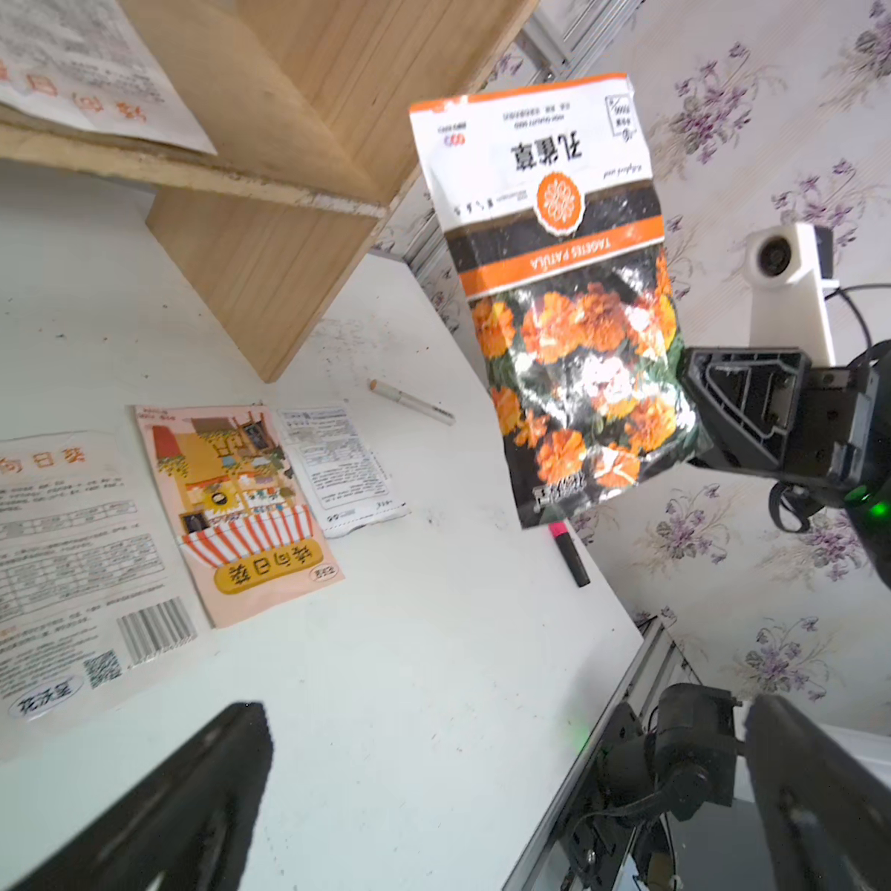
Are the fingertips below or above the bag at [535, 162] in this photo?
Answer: below
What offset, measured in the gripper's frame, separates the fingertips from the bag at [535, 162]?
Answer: right by 1.0 centimetres, up by 9.0 centimetres and forward by 16.1 centimetres
